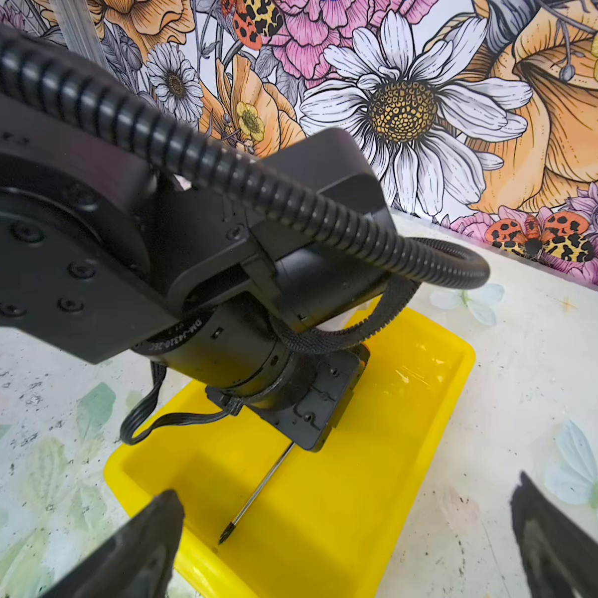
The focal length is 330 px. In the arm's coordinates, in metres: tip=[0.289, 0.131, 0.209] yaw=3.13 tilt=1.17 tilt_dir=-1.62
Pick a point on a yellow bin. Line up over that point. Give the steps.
Yellow bin: pixel (312, 542)
Where the gripper would land: (317, 575)
Offset right in the image ≈ -0.005 m
Offset up in the image ≈ 0.019 m
Image right, in the arm's axes = (cos(yaw), sin(yaw)) = (cos(3.13), sin(3.13)) = (-1.000, 0.012)
Image up, in the arm's axes = (-sin(yaw), cos(yaw)) = (-0.012, -1.000)
Move = offset right · image right + offset up · image up = -0.005 · (-1.000, 0.012) + 0.019 · (-0.012, -1.000) = (0.005, -0.019) m
Goal = tip + move = (0.289, 0.131) + (0.005, -0.019) = (0.294, 0.112) m
Distance to move = √(0.005² + (-0.019)²) = 0.01965 m
Lined up before the move (within 0.02 m)? 0.01965 < 0.02, so yes
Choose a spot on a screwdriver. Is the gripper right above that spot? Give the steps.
Screwdriver: pixel (228, 530)
Where the gripper would land: (317, 575)
Offset right in the image ≈ -0.069 m
Offset up in the image ≈ 0.025 m
Image right, in the arm's axes = (cos(yaw), sin(yaw)) = (cos(3.13), sin(3.13)) = (-1.000, 0.012)
Image up, in the arm's axes = (-sin(yaw), cos(yaw)) = (-0.012, -1.000)
Move = offset right · image right + offset up · image up = -0.069 · (-1.000, 0.012) + 0.025 · (-0.012, -1.000) = (0.069, -0.026) m
Goal = tip + move = (0.289, 0.131) + (0.069, -0.026) = (0.358, 0.105) m
Distance to move = √(0.069² + (-0.026)²) = 0.074 m
Lined up (within 0.02 m)? 0.074 ≥ 0.02, so no
